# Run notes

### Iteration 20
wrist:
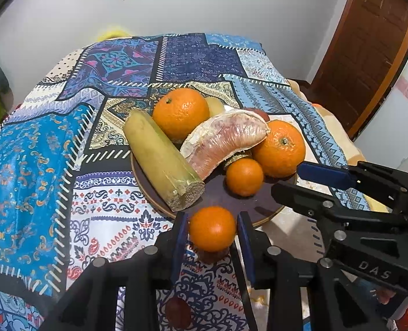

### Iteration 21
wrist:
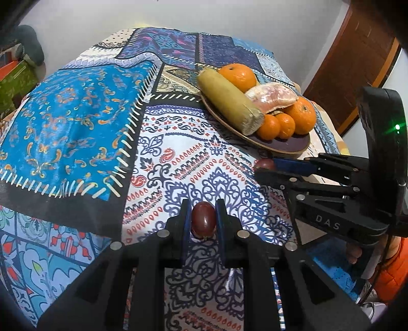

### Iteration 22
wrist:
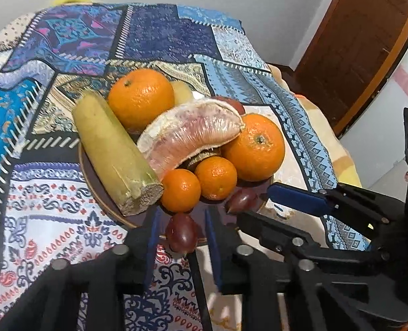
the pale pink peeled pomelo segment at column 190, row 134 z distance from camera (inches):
6
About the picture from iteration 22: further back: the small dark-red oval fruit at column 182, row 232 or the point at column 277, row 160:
point at column 277, row 160
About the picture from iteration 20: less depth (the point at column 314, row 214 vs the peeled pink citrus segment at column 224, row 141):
point at column 314, row 214
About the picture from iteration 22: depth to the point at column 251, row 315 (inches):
2
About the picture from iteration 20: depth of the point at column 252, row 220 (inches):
6
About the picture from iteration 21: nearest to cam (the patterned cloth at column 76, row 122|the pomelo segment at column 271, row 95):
patterned cloth
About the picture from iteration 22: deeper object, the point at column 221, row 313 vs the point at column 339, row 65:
point at column 339, row 65
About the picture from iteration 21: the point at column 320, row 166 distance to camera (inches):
6
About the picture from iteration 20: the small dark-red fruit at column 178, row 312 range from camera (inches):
4
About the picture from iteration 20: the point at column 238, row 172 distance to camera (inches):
6
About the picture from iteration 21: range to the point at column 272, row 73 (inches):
16
